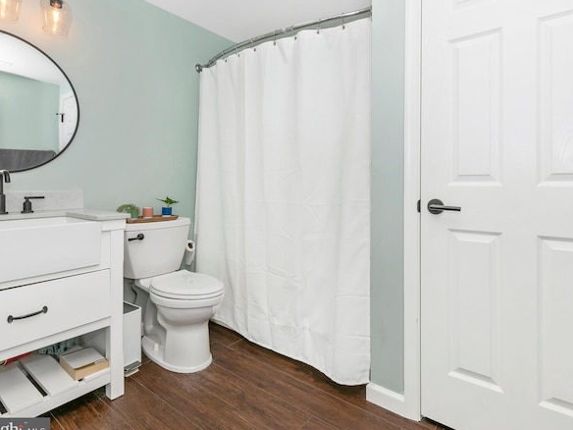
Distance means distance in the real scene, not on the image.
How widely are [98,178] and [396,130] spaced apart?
5.52 ft

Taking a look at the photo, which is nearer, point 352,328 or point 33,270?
point 33,270

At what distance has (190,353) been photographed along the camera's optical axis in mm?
1816

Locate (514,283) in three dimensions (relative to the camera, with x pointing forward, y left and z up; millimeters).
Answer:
(1216, -833, -248)

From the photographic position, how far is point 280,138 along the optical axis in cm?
191

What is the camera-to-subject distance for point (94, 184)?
1944mm

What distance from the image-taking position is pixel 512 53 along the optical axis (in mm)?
1183

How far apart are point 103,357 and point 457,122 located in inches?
75.0

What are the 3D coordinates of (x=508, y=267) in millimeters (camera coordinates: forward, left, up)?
(1225, -819, -193)

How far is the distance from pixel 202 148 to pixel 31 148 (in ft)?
3.27

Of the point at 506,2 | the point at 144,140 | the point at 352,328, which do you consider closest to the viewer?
the point at 506,2

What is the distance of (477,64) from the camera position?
1257 mm

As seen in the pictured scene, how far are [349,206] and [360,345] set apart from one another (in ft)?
2.19

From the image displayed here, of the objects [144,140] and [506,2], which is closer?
[506,2]

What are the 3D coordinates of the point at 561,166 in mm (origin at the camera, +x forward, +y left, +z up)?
(1122, -936, 166)

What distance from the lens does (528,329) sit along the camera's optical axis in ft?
3.93

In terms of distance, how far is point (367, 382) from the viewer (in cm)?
161

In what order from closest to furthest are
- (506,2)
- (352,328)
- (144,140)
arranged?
(506,2), (352,328), (144,140)

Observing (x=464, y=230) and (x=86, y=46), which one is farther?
(x=86, y=46)

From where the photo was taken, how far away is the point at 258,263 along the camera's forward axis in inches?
81.4

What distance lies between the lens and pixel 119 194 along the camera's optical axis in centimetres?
206

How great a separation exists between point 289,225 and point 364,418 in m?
0.99

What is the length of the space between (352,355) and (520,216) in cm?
95
